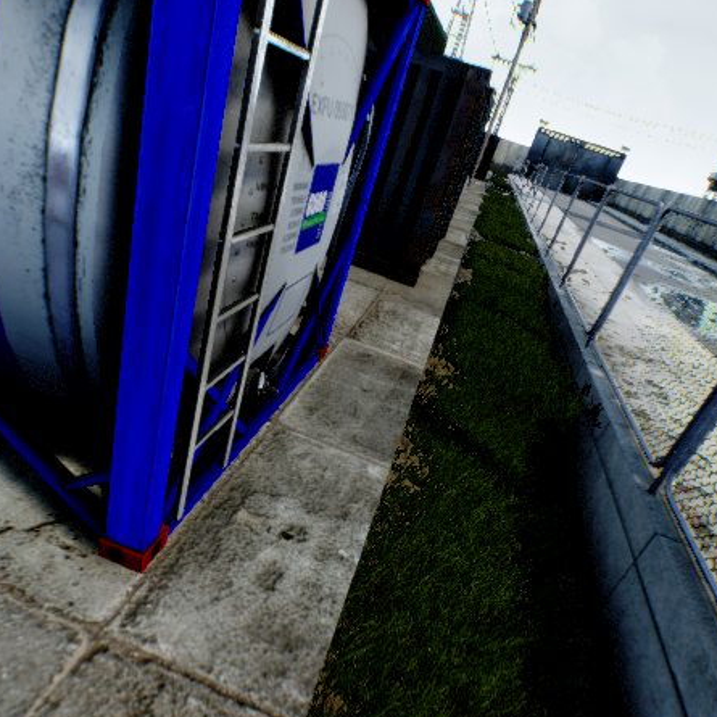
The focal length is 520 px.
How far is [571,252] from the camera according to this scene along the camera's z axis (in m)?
17.3

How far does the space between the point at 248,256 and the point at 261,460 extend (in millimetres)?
1473

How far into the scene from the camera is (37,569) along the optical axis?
7.40 ft

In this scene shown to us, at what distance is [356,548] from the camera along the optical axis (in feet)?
9.60

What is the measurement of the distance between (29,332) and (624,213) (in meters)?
66.9

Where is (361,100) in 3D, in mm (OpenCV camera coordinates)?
(18, -1634, 3353)

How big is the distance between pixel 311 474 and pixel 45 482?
1.53 metres

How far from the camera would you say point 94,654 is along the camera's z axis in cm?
201

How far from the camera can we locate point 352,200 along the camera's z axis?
433 cm

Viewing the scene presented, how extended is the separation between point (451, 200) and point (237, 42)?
27.7 ft

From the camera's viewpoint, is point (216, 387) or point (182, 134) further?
point (216, 387)

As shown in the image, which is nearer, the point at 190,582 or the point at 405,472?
the point at 190,582

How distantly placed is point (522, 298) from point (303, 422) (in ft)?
23.9

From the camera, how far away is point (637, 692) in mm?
3436

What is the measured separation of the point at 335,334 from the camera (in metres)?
5.58

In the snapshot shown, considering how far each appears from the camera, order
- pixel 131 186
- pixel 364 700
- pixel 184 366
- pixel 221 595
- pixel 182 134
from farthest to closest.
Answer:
pixel 364 700 → pixel 221 595 → pixel 184 366 → pixel 131 186 → pixel 182 134

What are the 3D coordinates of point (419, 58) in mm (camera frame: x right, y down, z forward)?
(802, -3932, 6972)

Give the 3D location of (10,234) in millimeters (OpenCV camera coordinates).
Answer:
(-1294, -458, 1918)

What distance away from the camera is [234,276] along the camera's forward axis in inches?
96.3

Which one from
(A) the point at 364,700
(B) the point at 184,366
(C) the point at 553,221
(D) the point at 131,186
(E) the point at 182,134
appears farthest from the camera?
(C) the point at 553,221

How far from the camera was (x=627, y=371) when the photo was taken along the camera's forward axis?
7453 mm

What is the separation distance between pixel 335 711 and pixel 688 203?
5005 cm

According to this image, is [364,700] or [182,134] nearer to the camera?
[182,134]
